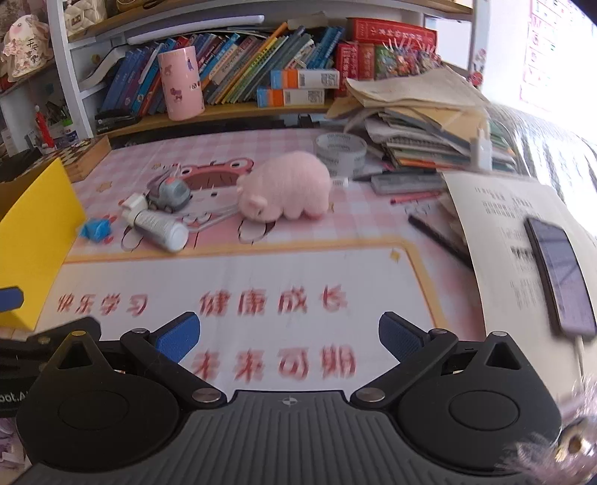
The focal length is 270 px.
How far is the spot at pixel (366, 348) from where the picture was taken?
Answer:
About 21.4 cm
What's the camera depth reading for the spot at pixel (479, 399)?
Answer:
About 4.6 cm
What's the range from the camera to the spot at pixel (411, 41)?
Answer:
About 46.2 cm
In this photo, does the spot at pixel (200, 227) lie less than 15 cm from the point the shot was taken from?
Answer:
No
